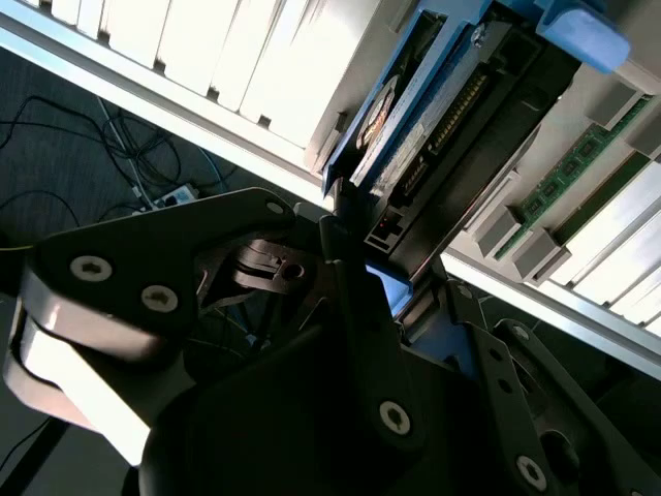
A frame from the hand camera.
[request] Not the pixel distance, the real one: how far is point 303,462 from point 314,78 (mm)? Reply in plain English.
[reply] A string stretched from point 303,462 to point 314,78 would measure 252 millimeters.
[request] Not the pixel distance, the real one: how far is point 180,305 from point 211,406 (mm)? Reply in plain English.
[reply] A string stretched from point 180,305 to point 211,406 would measure 20 millimeters.
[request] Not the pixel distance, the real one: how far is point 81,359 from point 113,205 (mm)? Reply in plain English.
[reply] A string stretched from point 81,359 to point 113,205 would measure 1347 millimeters.
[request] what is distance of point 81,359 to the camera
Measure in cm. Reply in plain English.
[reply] From where the picture was taken, point 81,359 is about 6.8 centimeters away.
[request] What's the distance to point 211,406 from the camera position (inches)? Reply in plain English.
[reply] From the viewpoint of this photo, point 211,406 is 2.4 inches away.
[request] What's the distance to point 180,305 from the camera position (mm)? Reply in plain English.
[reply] From the viewpoint of this photo, point 180,305 is 72 millimeters away.
